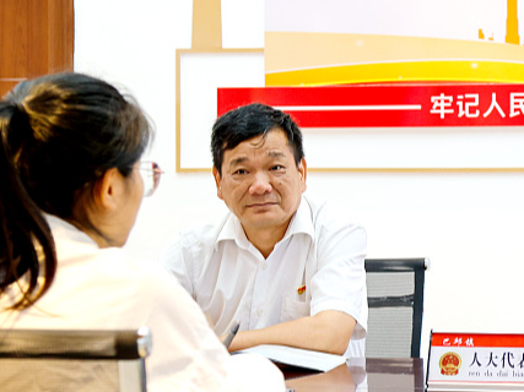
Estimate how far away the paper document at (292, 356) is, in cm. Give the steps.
Edge pixels: (241, 350), (339, 366)
Physical size ≈ 22.0 cm
Size in pixels = √((339 - 241)² + (366 - 350)²) = 99 px
Focal length ≈ 940 px
Distance = focal length · physical size / size in pixels = 940 · 22.0 / 99 = 208.9 cm
